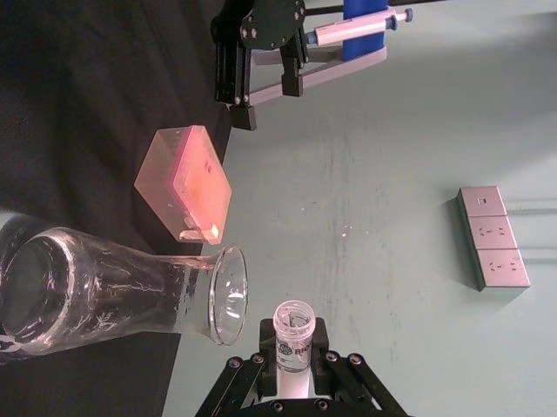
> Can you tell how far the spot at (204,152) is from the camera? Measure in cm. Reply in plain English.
The image puts the spot at (204,152) at a depth of 36.3 centimeters.
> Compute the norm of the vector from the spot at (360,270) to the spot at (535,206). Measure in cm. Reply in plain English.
The straight-line distance between the spot at (360,270) and the spot at (535,206) is 44.1 centimeters.
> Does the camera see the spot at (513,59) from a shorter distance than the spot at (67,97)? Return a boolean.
False
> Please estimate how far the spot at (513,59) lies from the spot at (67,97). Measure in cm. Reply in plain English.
The distance separating the spot at (513,59) and the spot at (67,97) is roughly 127.7 centimeters.
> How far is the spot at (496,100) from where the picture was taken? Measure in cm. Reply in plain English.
The estimated depth of the spot at (496,100) from the camera is 99.0 centimeters.
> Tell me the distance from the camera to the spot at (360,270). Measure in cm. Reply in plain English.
From the viewpoint of this photo, the spot at (360,270) is 78.5 centimeters away.
